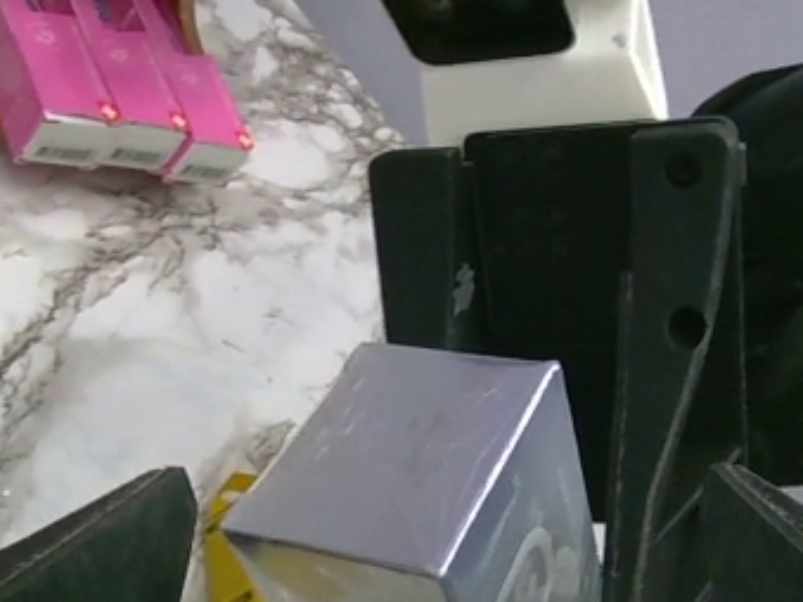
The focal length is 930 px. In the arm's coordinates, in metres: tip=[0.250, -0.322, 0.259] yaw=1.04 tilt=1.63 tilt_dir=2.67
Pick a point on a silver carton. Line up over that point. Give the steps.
Silver carton: pixel (415, 536)
Spot straight below the gripper: (442, 488)
Error right in the picture ~ -0.014 m
Error up in the picture ~ -0.022 m
Picture right, in the arm's axes = (cos(yaw), sin(yaw)) = (cos(1.04), sin(1.04)) = (0.506, 0.862)
Picture up, in the arm's axes = (-sin(yaw), cos(yaw)) = (-0.862, 0.506)
Move = error right * picture right + error up * picture up = -0.014 * (0.506, 0.862) + (-0.022) * (-0.862, 0.506) = (0.012, -0.023) m
New position = tip + move = (0.250, -0.322) + (0.012, -0.023) = (0.262, -0.345) m
Length of the move = sqrt(0.012**2 + (-0.023)**2) = 0.026 m
Lined up before moving (within 0.02 m)? 0.026 >= 0.02, so no
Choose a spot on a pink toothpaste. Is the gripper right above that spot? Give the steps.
Pink toothpaste: pixel (53, 98)
Spot straight below the gripper: (442, 488)
Error right in the picture ~ -0.076 m
Error up in the picture ~ 0.258 m
Picture right, in the arm's axes = (cos(yaw), sin(yaw)) = (cos(1.04), sin(1.04)) = (0.506, 0.862)
Picture up, in the arm's axes = (-sin(yaw), cos(yaw)) = (-0.862, 0.506)
Move = error right * picture right + error up * picture up = -0.076 * (0.506, 0.862) + 0.258 * (-0.862, 0.506) = (-0.261, 0.065) m
New position = tip + move = (0.250, -0.322) + (-0.261, 0.065) = (-0.011, -0.257) m
Length of the move = sqrt((-0.261)**2 + 0.065**2) = 0.269 m
Lined up (within 0.02 m)? 0.269 >= 0.02, so no
